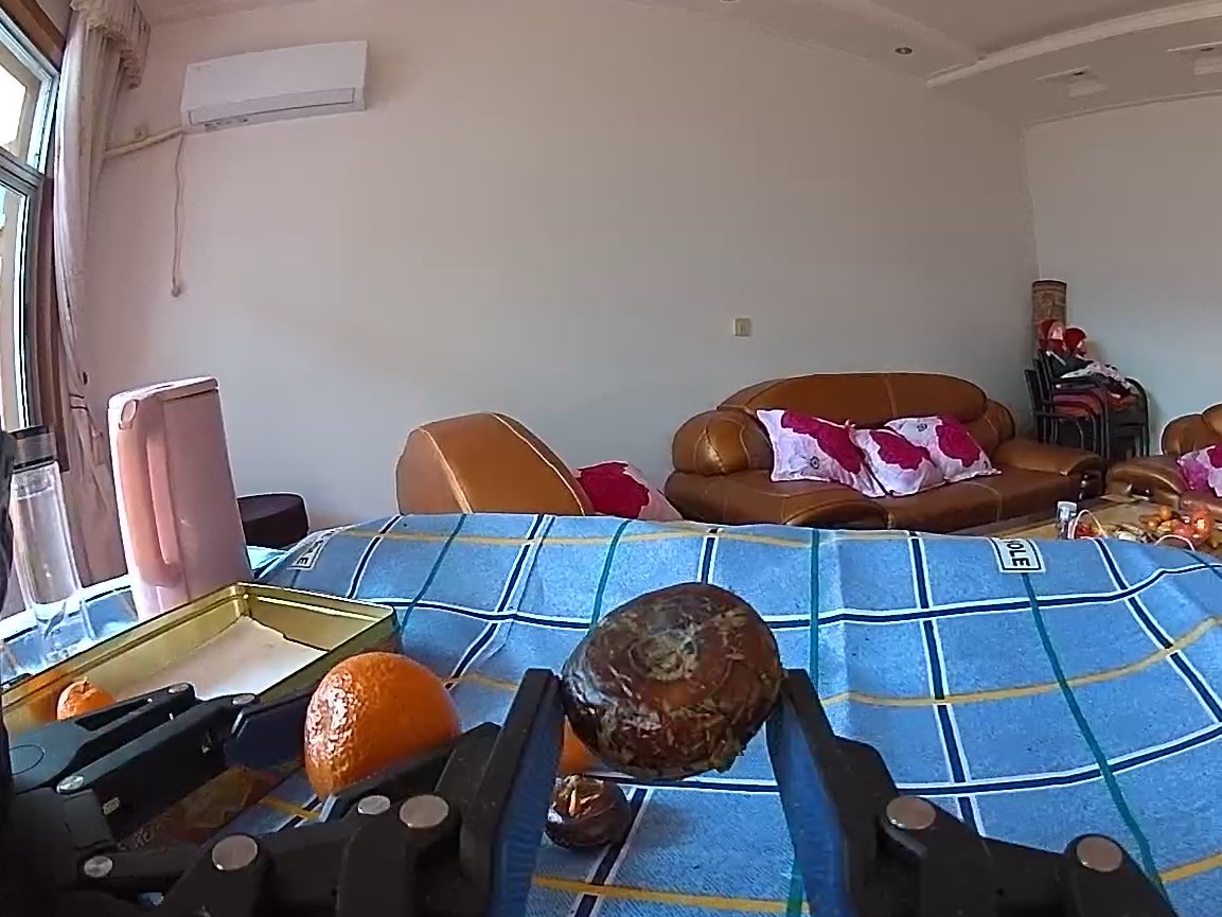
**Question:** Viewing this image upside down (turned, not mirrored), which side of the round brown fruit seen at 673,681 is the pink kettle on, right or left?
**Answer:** right

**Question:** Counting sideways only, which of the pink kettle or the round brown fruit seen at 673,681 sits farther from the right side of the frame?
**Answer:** the pink kettle

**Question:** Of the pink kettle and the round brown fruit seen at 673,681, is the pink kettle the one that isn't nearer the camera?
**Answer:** yes

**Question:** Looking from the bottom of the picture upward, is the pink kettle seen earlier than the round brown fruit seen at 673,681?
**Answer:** no

